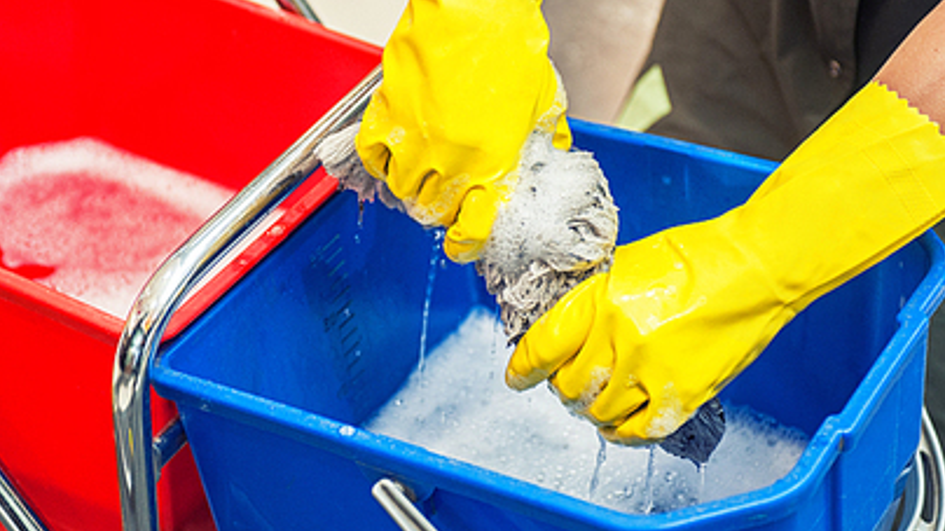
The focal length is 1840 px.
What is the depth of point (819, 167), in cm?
99.8
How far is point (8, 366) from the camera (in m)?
1.109
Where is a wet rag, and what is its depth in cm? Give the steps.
Pixel: (541, 246)
Endpoints: (359, 125), (723, 415)
Size in pixels = sqrt((723 - 359)**2 + (415 - 125)**2) = 465 px
Actual size ~ 26.2 cm
Distance from the camera = focal length * actual size / size in pixels = 1840 * 26.2 / 465 = 103.7 cm
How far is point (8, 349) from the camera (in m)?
1.099
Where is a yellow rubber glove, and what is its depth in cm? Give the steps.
Pixel: (742, 272)
Endpoints: (560, 394), (943, 136)
Size in pixels = sqrt((943 - 560)**2 + (394 - 136)**2) = 462 px
Actual size ~ 24.9 cm
Distance from the camera = focal length * actual size / size in pixels = 1840 * 24.9 / 462 = 99.2 cm
